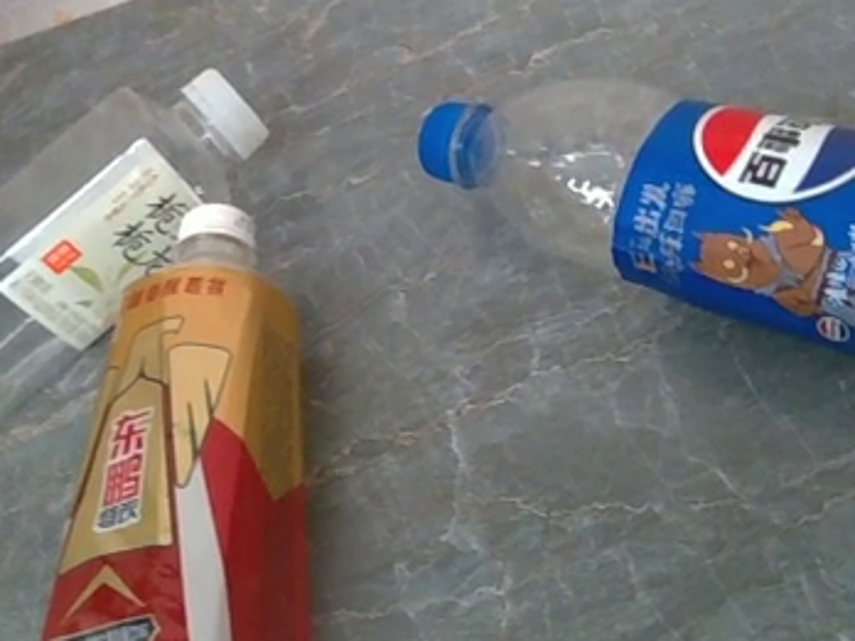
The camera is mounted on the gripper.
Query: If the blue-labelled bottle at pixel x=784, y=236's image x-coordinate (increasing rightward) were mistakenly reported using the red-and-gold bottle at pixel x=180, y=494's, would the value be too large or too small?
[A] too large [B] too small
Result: [B] too small
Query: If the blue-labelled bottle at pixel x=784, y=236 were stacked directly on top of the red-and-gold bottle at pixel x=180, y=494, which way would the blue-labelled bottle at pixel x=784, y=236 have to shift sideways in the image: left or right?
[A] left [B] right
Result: [A] left
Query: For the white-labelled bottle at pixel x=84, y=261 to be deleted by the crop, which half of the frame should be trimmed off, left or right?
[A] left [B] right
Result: [A] left
